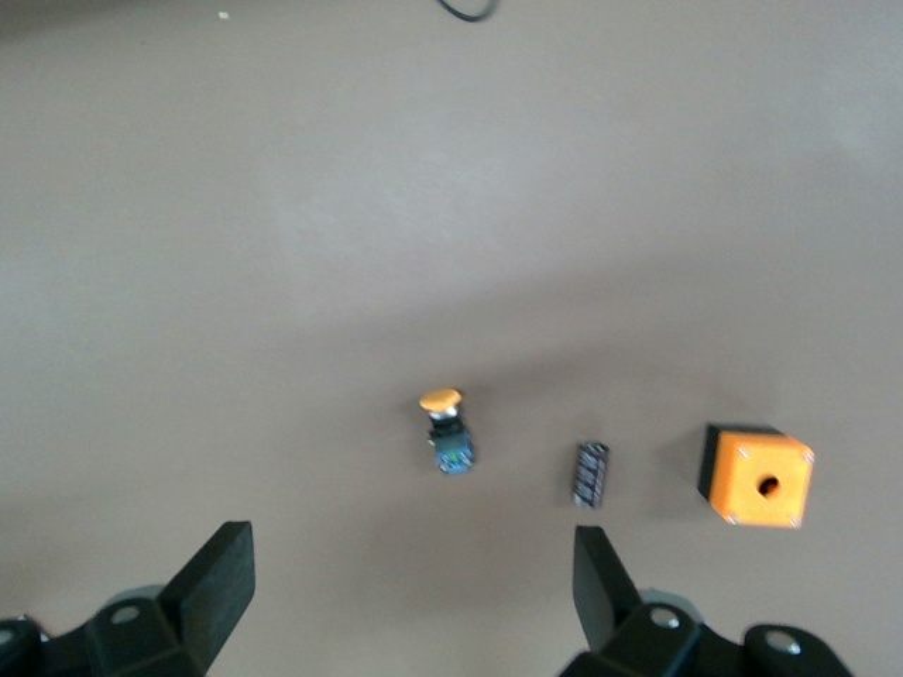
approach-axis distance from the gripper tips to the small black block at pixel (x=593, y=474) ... 364 millimeters
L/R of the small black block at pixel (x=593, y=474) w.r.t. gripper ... Right
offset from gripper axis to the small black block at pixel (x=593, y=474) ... 151 millimeters to the right, then 116 millimeters down
